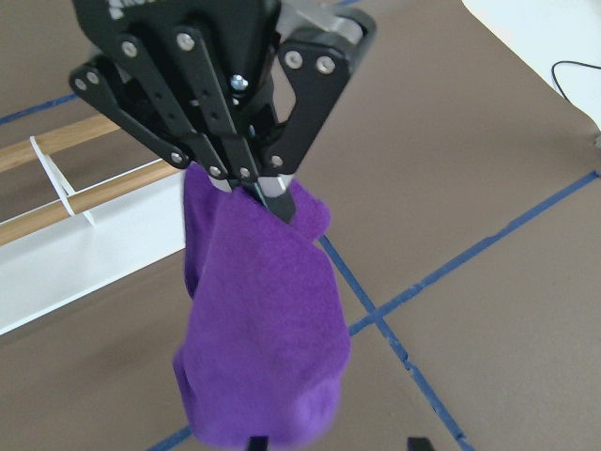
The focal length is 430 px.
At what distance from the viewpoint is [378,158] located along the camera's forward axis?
51.8 centimetres

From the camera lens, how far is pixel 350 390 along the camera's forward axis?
39.6 cm

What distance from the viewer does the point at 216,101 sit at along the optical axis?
0.482 feet

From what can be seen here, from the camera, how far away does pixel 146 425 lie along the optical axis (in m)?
0.369

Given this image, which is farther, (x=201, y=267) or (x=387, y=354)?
(x=387, y=354)

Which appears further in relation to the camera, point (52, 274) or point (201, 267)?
point (52, 274)

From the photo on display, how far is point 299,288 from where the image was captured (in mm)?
181

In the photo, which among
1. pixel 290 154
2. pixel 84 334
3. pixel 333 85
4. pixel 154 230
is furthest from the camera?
pixel 154 230

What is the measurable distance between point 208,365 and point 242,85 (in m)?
0.139

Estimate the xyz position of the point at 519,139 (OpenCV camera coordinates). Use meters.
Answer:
(0.278, -0.108, 0.553)

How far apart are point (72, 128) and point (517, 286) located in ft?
1.471

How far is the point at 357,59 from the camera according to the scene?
123 mm

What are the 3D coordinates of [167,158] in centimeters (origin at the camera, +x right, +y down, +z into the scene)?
(-5.6, -2.8, 18.2)

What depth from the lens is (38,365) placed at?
1.255 ft

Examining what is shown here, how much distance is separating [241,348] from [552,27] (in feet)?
2.976

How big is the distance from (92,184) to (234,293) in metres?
0.346

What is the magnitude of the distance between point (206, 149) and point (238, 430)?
14.9 centimetres

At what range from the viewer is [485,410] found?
40.0 centimetres

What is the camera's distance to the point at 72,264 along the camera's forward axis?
0.428 meters

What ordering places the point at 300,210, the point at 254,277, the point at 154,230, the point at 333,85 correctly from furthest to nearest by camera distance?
1. the point at 154,230
2. the point at 300,210
3. the point at 254,277
4. the point at 333,85

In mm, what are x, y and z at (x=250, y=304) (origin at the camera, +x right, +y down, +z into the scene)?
(-22, 35, 189)

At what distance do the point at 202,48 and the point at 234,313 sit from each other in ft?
0.372
